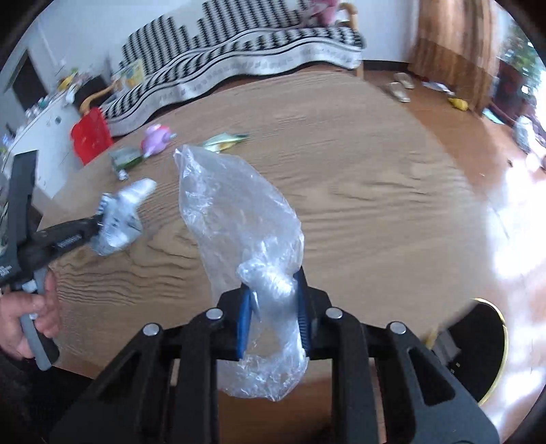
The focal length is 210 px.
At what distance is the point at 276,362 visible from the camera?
0.114 m

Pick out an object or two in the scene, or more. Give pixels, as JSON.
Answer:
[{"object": "clear thin plastic bag", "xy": [235, 212]}]

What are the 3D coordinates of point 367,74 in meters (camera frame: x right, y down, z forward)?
(0.780, -1.249, 1.293)

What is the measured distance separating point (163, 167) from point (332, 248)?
0.910ft

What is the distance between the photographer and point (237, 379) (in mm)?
110

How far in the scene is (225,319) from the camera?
0.076 meters

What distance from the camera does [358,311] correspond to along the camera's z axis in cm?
13.7

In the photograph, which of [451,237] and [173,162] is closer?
[451,237]

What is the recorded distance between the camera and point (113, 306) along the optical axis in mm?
178

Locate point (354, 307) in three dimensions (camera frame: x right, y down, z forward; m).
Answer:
(0.060, 0.062, 0.139)

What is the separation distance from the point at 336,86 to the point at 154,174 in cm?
36.1

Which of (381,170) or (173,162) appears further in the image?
(173,162)

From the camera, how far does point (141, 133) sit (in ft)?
1.349

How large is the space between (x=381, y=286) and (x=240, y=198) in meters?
0.123

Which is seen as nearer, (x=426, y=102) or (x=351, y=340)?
(x=351, y=340)

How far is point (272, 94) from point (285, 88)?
3.2cm

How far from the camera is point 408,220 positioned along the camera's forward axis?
164mm

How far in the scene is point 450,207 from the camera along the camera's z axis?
6.24 inches
